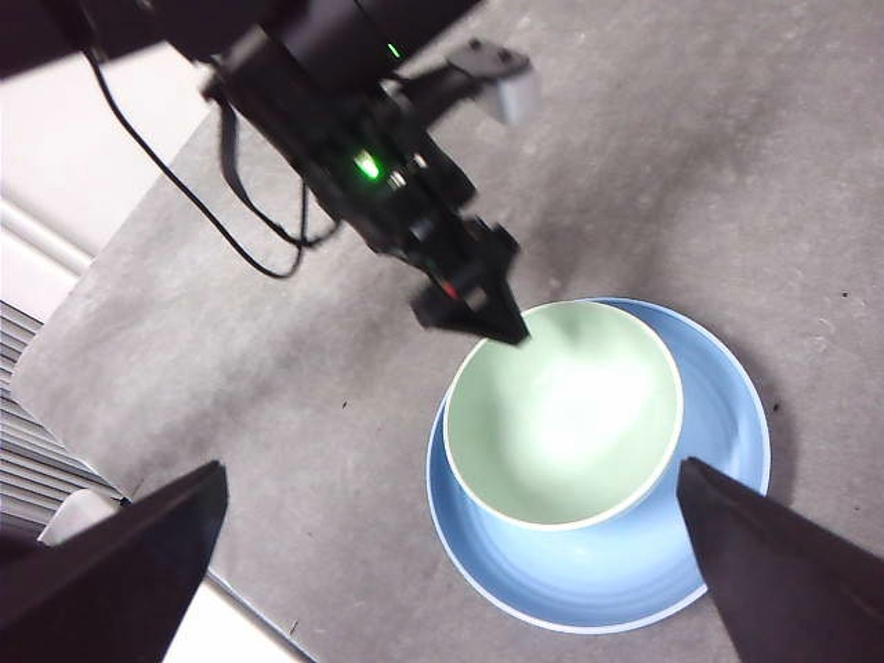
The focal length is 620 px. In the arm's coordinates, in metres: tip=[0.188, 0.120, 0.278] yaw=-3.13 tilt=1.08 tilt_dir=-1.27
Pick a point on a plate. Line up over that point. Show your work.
Plate: at (660, 550)
Spot straight below the gripper: below the picture
Gap right in the picture: about -0.004 m
Gap up in the picture: about 0.056 m
Picture right, in the arm's axes = (cos(yaw), sin(yaw)) = (cos(-3.13), sin(-3.13)) = (-1.000, -0.012)
Picture up, in the arm's axes = (-sin(yaw), cos(yaw)) = (0.012, -1.000)
Move = gap right * picture right + gap up * picture up = -0.004 * (-1.000, -0.012) + 0.056 * (0.012, -1.000) = (0.005, -0.056) m
New position = tip + move = (0.188, 0.120) + (0.005, -0.056) = (0.193, 0.064) m
Length of the move = sqrt(0.005^2 + (-0.056)^2) = 0.056 m
Already lined up (within 0.02 m)? 0.056 >= 0.02, so no
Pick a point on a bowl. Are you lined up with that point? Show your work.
Bowl: at (567, 416)
Spot straight below the gripper: below the picture
Gap right in the picture: about -0.044 m
Gap up in the picture: about 0.143 m
Picture right, in the arm's axes = (cos(yaw), sin(yaw)) = (cos(-3.13), sin(-3.13)) = (-1.000, -0.012)
Picture up, in the arm's axes = (-sin(yaw), cos(yaw)) = (0.012, -1.000)
Move = gap right * picture right + gap up * picture up = -0.044 * (-1.000, -0.012) + 0.143 * (0.012, -1.000) = (0.046, -0.142) m
New position = tip + move = (0.188, 0.120) + (0.046, -0.142) = (0.234, -0.022) m
Length of the move = sqrt(0.046^2 + (-0.142)^2) = 0.149 m
Lined up (within 0.02 m)? 0.149 >= 0.02, so no
